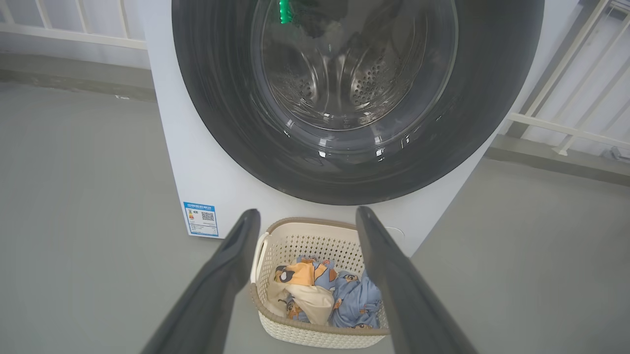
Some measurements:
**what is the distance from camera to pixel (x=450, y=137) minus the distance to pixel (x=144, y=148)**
roughly -447mm

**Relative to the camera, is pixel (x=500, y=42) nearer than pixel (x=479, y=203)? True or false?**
true

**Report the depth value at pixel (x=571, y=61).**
roughly 983mm

